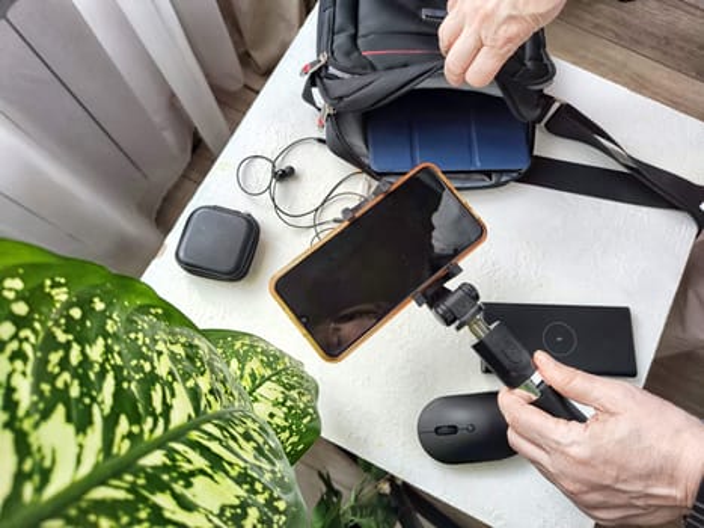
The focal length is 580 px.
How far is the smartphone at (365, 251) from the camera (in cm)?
58.8
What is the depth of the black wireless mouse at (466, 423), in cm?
59.8
